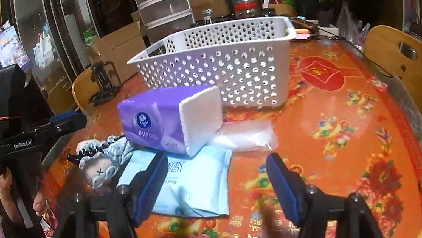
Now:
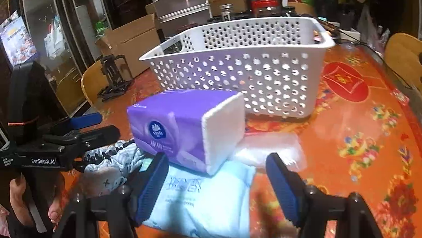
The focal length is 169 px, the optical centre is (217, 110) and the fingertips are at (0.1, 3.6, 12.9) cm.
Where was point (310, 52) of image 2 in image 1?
[274, 45]
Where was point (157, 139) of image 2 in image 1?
[144, 129]
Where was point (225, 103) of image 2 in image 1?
[200, 93]
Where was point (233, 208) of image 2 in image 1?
[212, 186]
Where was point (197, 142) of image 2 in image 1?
[177, 126]
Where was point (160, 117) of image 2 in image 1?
[146, 107]
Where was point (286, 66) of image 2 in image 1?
[254, 59]
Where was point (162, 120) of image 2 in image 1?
[148, 110]
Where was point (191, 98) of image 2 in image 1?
[173, 92]
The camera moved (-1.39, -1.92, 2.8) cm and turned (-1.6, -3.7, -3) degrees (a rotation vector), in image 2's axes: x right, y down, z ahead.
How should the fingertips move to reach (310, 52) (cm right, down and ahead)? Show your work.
Match in image 1: (274, 45)
Lens distortion: too large to triangulate
Depth by eye ≈ 15.7 cm
Right of the camera ≈ 10.2 cm
Down from the camera ≈ -6.3 cm
From the fingertips = (right, down, depth) - fingertips = (10.2, -6.3, 15.7) - (0.1, 3.6, 12.9) = (10.1, -9.9, 2.8) cm
Between the fingers? no
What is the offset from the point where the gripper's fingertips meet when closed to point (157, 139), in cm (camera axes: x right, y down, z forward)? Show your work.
Match in image 1: (144, 129)
Lens distortion: small
Without the rotation = (144, 129) rotated by (1.6, 3.7, 3) degrees = (156, 120)
Shift in y = 120 - 139 = -19 px
Pixels from centre = 120 - 110 = 10 px
Depth = (focal length * move down - pixels from centre * move ahead) / shift = (169 * (-1.92) - 10 * 2.8) / (-19) = (-324.48 - 28) / (-19) = -352.48 / (-19) = 18.6 cm
Right of the camera ≈ -6.9 cm
Down from the camera ≈ 3.4 cm
From the fingertips = (right, down, depth) - fingertips = (-6.9, 3.4, 18.6) - (0.1, 3.6, 12.9) = (-7.0, -0.2, 5.7) cm
Between the fingers? no
